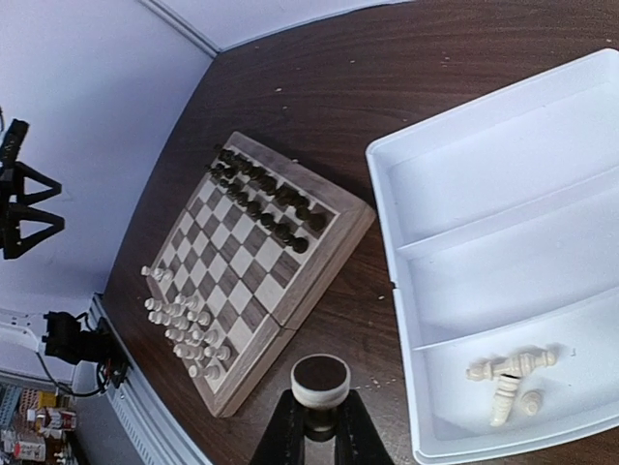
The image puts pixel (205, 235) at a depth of 43cm.
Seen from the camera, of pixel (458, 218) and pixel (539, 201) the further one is pixel (458, 218).
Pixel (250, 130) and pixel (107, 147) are 42cm apart.
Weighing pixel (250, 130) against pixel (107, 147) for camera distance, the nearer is pixel (250, 130).
